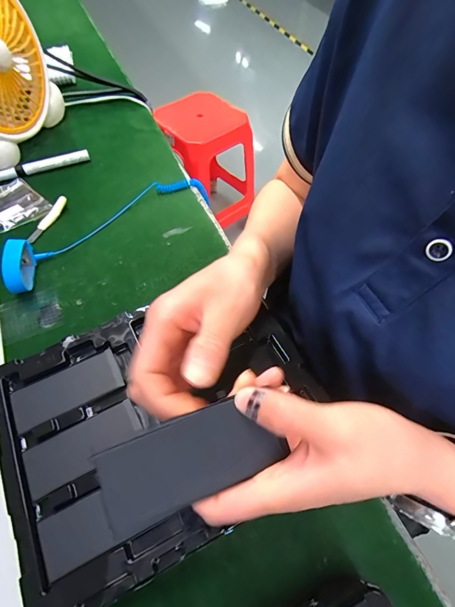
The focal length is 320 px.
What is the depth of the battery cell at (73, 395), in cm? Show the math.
Edge pixels: (13, 415), (119, 367)
Real size ≈ 10.9 cm
Size in pixels = √((119 − 13)² + (415 − 367)²) = 116 px
Distance = focal length × real size / size in pixels = 320 × 10.9 / 116 = 30.1 cm
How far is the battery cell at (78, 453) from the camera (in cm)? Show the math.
Edge pixels: (27, 480), (139, 418)
Real size ≈ 10.9 cm
Size in pixels = √((139 − 27)² + (480 − 418)²) = 128 px
Distance = focal length × real size / size in pixels = 320 × 10.9 / 128 = 27.2 cm
